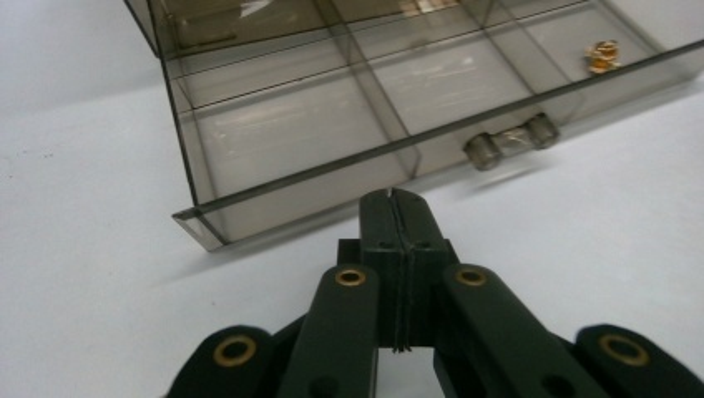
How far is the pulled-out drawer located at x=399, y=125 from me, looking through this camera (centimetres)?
approx. 15.3 cm

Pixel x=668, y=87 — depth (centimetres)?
approx. 16.6 cm

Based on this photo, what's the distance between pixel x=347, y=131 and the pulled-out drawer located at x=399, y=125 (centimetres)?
approx. 2.2 cm

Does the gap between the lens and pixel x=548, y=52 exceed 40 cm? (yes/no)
no

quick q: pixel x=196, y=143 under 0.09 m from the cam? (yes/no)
no

